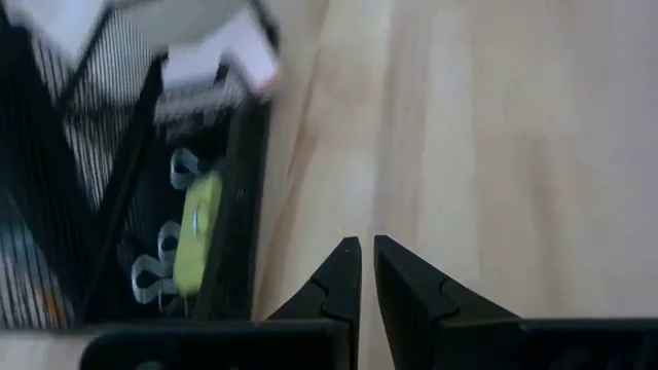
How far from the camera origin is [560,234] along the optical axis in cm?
13.2

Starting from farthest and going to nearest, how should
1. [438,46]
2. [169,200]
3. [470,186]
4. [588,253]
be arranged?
[438,46] → [169,200] → [470,186] → [588,253]

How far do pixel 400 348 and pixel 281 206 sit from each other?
0.108 m

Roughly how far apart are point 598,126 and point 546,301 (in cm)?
8.4

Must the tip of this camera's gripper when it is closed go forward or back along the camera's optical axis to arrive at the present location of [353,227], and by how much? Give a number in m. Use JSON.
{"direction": "forward", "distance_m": 0.048}

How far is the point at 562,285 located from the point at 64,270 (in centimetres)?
20.6

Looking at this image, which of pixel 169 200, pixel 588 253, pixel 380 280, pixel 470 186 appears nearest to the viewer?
pixel 380 280

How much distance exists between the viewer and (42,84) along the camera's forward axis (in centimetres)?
14.2

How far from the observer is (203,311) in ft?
0.408

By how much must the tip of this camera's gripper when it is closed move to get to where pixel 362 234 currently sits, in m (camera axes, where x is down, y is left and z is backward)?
(0.002, -0.004, -0.045)

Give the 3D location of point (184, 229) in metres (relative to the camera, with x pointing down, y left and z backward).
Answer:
(0.019, 0.070, -0.157)

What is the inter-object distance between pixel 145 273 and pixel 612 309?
0.191 meters

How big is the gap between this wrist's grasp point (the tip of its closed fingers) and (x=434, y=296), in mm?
45

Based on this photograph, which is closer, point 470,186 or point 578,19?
point 470,186

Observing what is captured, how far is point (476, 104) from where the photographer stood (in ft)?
0.557

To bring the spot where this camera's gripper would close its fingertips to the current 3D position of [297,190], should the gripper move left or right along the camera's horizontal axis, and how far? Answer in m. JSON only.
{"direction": "left", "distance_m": 0.028}

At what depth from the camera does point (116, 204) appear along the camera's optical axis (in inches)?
6.83

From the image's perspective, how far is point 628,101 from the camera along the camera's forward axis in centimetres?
14.9

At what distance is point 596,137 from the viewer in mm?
145

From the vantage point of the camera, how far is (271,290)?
6.06 inches

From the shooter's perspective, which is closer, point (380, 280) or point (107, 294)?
point (380, 280)

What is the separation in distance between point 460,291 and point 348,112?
140 millimetres

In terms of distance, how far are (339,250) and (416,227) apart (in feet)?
0.219

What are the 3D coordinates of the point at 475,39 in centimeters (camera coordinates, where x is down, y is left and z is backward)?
(-8.6, -8.2, -18.9)

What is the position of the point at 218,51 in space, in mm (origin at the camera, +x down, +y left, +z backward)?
(-86, 71, -208)

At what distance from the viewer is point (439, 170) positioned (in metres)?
0.158
